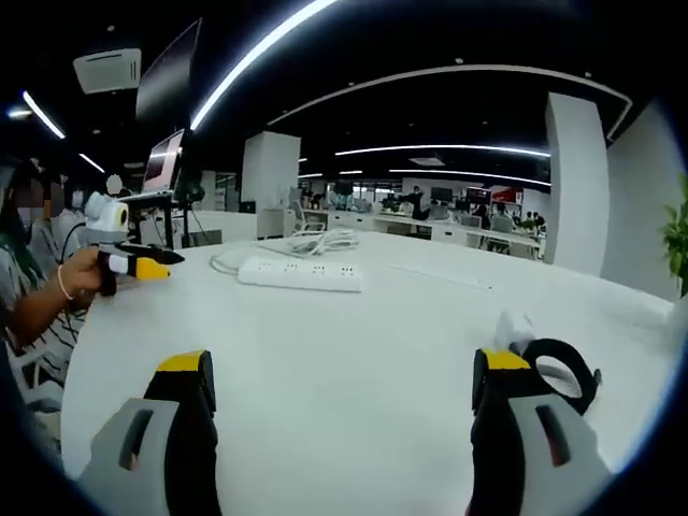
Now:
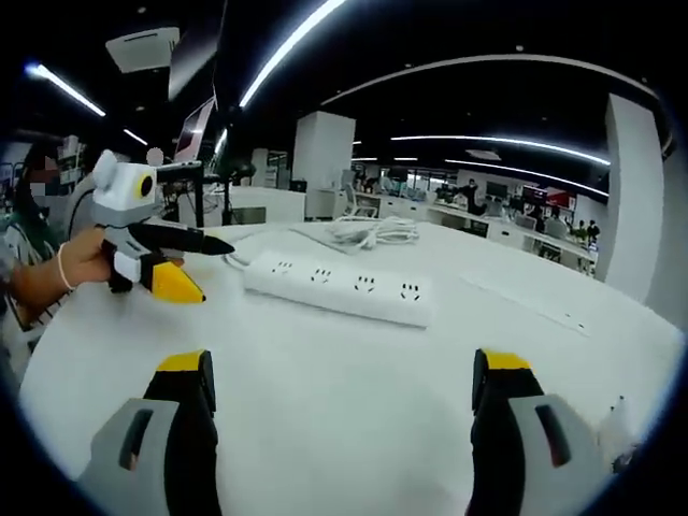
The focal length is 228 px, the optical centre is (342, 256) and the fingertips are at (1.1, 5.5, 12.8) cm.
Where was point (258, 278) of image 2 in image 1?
[249, 275]
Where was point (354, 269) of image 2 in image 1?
[311, 263]
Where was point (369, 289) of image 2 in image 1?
[321, 272]
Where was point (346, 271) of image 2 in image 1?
[306, 265]
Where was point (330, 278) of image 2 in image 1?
[297, 269]
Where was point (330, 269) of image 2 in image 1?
[296, 263]
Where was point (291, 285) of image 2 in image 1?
[272, 276]
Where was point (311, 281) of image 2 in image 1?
[284, 272]
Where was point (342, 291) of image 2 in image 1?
[304, 276]
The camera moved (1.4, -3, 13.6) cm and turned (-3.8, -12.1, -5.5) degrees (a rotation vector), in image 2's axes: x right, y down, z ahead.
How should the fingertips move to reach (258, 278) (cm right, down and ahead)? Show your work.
Match in image 1: (249, 275)
Lens distortion: too large to triangulate
Depth by eye ≈ 23.9 cm
Right of the camera ≈ -9.3 cm
Down from the camera ≈ 2.4 cm
Offset = (right, down, depth) − fingertips = (-9.3, 2.4, 23.9) − (1.1, 5.5, 12.8) = (-10.4, -3.1, 11.1) cm
Between the fingers? no
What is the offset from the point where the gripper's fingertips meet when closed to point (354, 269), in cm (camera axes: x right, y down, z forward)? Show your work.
Match in image 1: (311, 263)
Lens distortion: small
Without the rotation = (311, 263) rotated by (3.8, 12.1, 5.5) degrees = (360, 247)
Disparity in y = 247 − 269 = -22 px
Pixels from centre = 247 − 256 = -9 px
Depth = (focal length × move down − pixels from centre × move ahead) ÷ disparity = (228 × (-3) − (-9) × 13.6) ÷ (-22) = (-684 − (-122.4)) ÷ (-22) = -561.6 ÷ (-22) = 25.5 cm
Right of the camera = (x − centre x) × depth ÷ focal length = (354 − 342) × 25.5 ÷ 228 = 1.3 cm
Down from the camera = (y − centre y) × depth ÷ focal length = (269 − 256) × 25.5 ÷ 228 = 1.5 cm
Offset = (right, down, depth) − fingertips = (1.3, 1.5, 25.5) − (1.1, 5.5, 12.8) = (0.2, -4.0, 12.7) cm
Between the fingers? no
